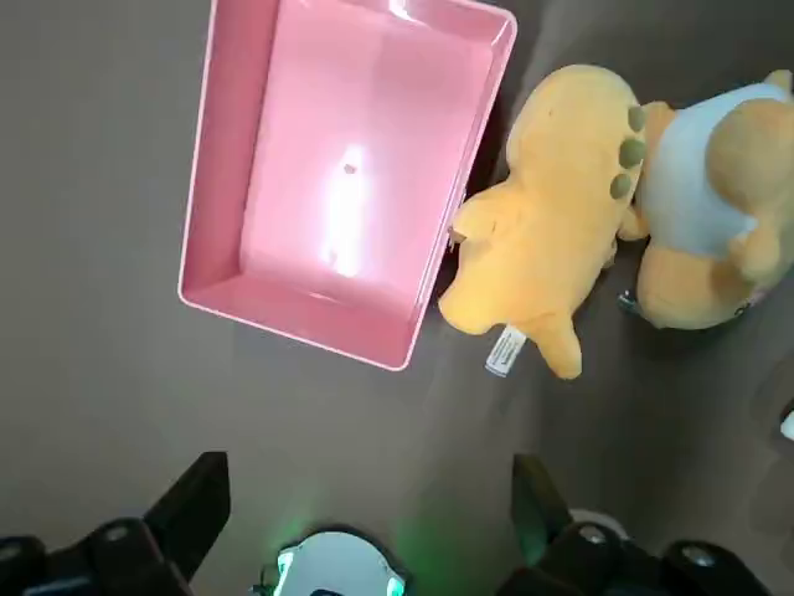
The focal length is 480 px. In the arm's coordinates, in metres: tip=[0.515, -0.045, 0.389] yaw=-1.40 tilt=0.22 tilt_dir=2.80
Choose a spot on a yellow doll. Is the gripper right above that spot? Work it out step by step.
Yellow doll: pixel (539, 232)
Where the gripper would land: (434, 249)
Error right in the image ≈ 0.089 m
Error up in the image ≈ 0.029 m
Image right, in the arm's axes = (cos(yaw), sin(yaw)) = (cos(-1.40), sin(-1.40)) = (0.170, -0.985)
Image up, in the arm's axes = (-sin(yaw), cos(yaw)) = (0.985, 0.170)
Move = error right × image right + error up × image up = 0.089 × (0.170, -0.985) + 0.029 × (0.985, 0.170) = (0.044, -0.083) m
New position = tip + move = (0.515, -0.045) + (0.044, -0.083) = (0.559, -0.128) m
Length of the move = √(0.044² + (-0.083)²) = 0.094 m
Lined up (within 0.02 m)? 0.094 ≥ 0.02, so no
